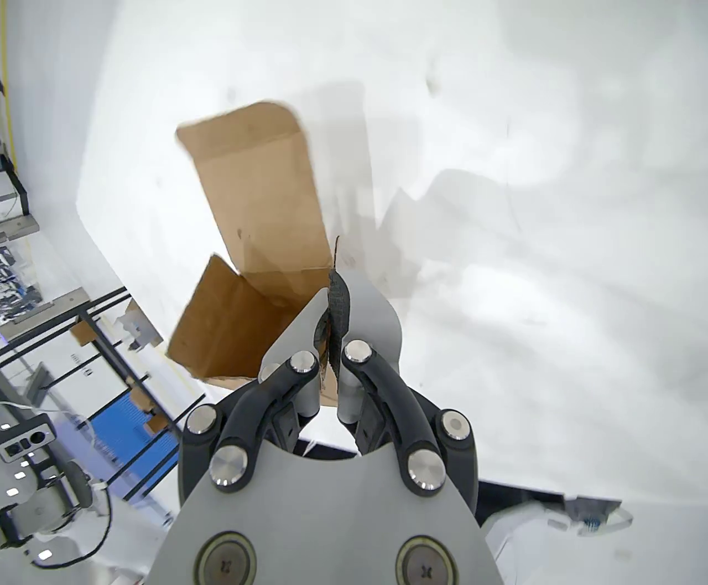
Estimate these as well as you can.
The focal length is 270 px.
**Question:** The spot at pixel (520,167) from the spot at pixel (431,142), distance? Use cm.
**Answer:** 5.1

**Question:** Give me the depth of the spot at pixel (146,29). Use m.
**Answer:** 0.214

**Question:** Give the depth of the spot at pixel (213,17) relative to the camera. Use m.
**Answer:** 0.180

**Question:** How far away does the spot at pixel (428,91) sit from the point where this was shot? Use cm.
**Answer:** 13.9

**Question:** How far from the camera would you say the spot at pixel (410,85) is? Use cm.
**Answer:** 14.2

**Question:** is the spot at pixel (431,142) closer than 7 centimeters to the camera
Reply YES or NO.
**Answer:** NO.

